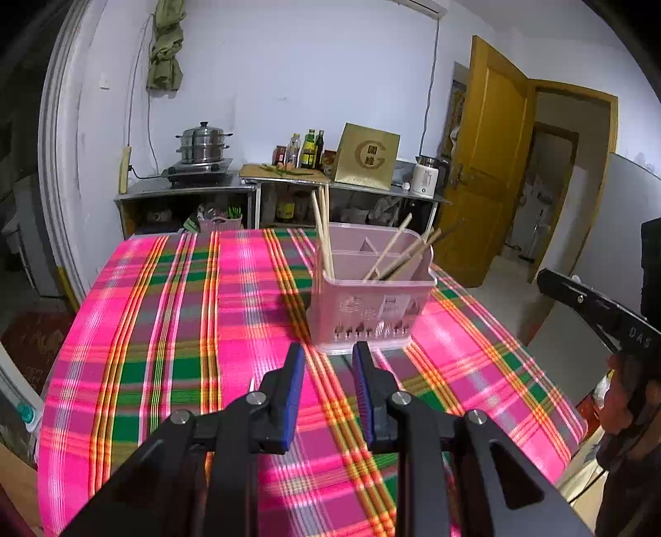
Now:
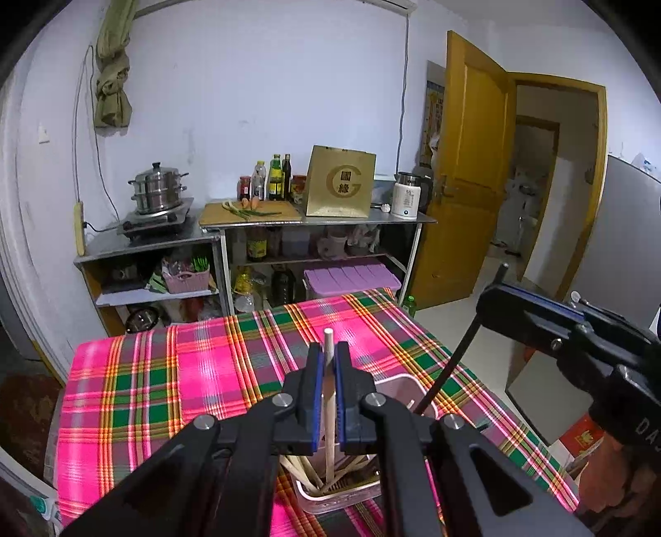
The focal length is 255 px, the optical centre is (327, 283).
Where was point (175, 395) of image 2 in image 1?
[215, 266]
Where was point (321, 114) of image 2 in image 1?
[354, 99]
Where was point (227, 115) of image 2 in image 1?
[270, 91]
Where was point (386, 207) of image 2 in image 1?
[406, 185]
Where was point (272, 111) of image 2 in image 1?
[310, 92]
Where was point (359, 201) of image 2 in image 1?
[382, 174]
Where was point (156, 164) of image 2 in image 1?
[204, 123]
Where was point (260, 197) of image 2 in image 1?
[294, 165]
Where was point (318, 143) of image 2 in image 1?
[349, 121]
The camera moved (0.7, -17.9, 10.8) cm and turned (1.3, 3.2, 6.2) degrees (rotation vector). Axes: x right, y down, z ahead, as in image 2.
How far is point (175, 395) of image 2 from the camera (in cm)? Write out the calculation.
Same point in image 1: (215, 266)
Lens distortion: too large to triangulate
Depth ≈ 33.1 cm
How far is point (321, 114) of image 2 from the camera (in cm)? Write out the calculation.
Same point in image 1: (354, 99)
Lens distortion: too large to triangulate
Depth ≈ 122.9 cm
